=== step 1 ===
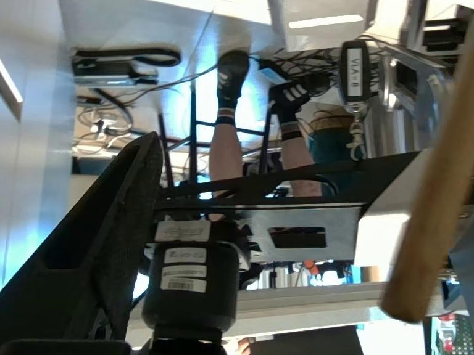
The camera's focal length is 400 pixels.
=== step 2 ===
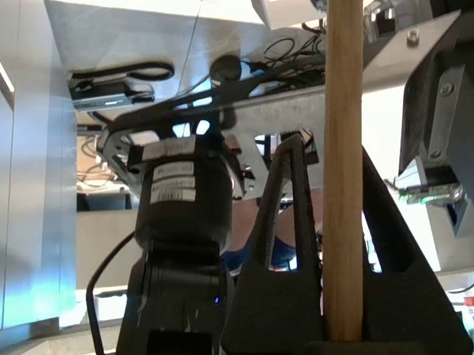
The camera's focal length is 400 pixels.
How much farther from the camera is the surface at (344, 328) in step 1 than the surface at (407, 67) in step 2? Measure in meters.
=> 0.775 metres.
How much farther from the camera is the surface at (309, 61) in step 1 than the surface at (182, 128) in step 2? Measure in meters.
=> 1.010 metres.
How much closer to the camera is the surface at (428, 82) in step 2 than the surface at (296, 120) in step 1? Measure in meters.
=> 1.282 metres.
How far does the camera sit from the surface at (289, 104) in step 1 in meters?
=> 1.528 metres.
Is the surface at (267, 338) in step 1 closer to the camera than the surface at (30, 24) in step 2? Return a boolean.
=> False
